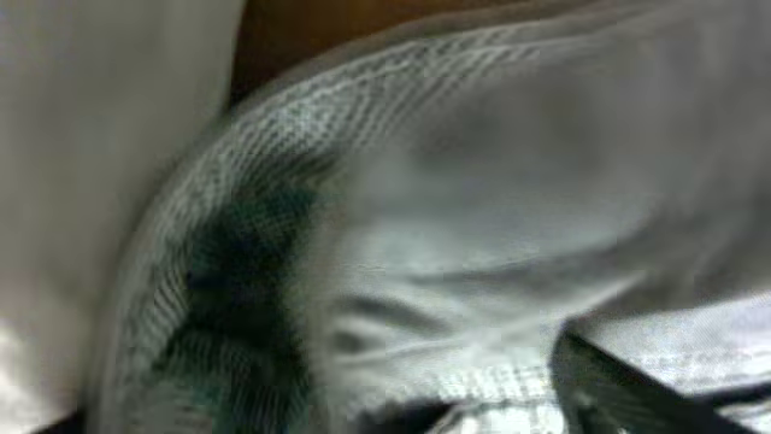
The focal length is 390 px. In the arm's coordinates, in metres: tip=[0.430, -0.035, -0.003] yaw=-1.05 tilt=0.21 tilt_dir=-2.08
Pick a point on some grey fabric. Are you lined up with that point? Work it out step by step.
Grey fabric: pixel (488, 182)
Going straight down, the gripper lands at: (381, 311)
Gap right in the image ≈ 0.027 m
Gap up in the image ≈ 0.034 m
Image right, in the arm's axes = (cos(yaw), sin(yaw)) = (cos(-1.05), sin(-1.05)) = (0.498, -0.867)
Image up, in the arm's axes = (-sin(yaw), cos(yaw)) = (0.867, 0.498)
Move = gap right × image right + gap up × image up = 0.027 × (0.498, -0.867) + 0.034 × (0.867, 0.498) = (0.043, -0.006) m
Goal = tip + move = (0.430, -0.035) + (0.043, -0.006) = (0.473, -0.041) m
Distance to move = √(0.043² + (-0.006)²) = 0.043 m
Lined up (within 0.02 m)? 0.043 ≥ 0.02, so no
